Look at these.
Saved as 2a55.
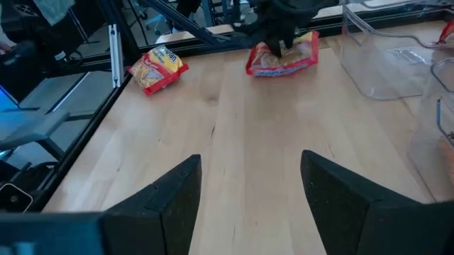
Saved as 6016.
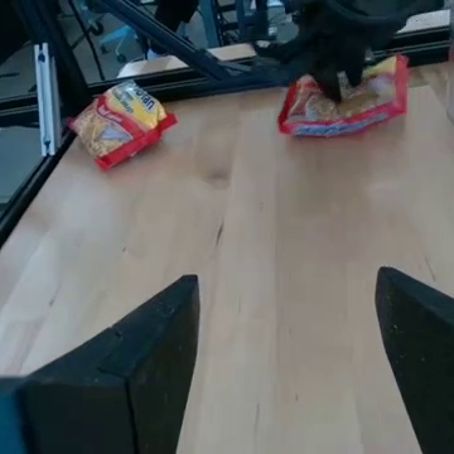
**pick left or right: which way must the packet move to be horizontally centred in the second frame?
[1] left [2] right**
[2] right

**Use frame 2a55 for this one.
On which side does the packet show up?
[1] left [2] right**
[1] left

